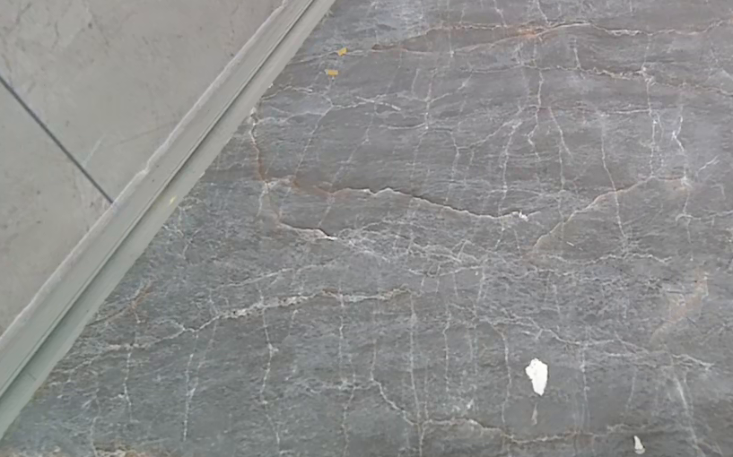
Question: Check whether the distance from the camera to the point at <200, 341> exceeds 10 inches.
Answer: No.

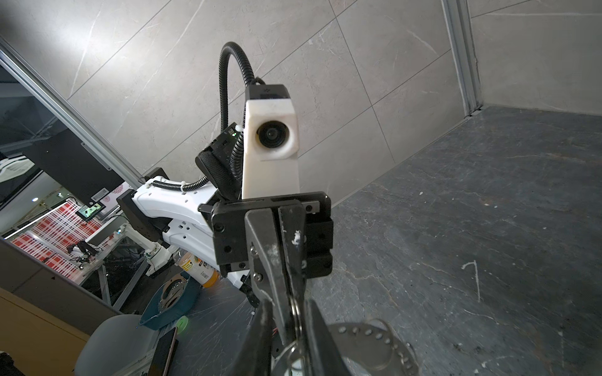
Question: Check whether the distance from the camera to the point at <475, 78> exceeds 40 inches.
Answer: No.

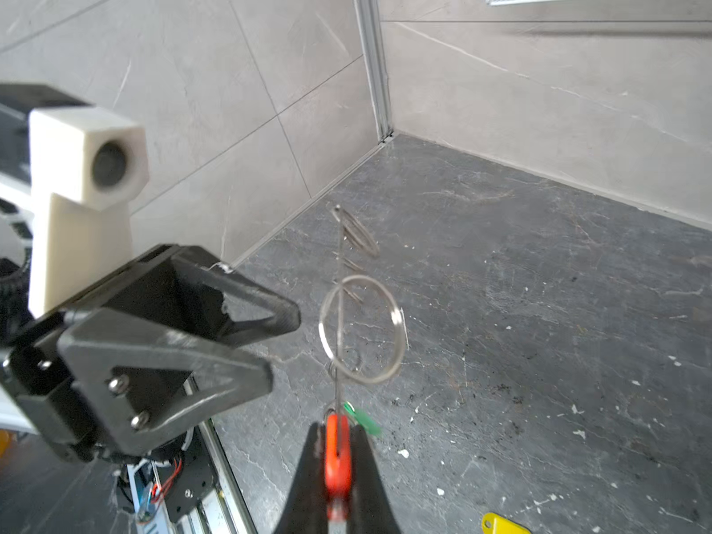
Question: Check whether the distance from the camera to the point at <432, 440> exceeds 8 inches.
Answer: Yes.

